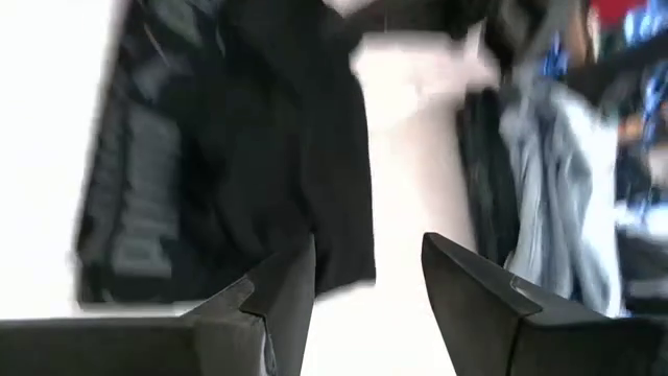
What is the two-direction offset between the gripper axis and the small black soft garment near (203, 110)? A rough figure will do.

9 cm left and 3 cm up

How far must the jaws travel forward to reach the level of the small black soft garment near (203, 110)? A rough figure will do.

10 cm

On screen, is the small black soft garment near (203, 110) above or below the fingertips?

above

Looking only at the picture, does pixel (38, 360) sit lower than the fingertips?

yes

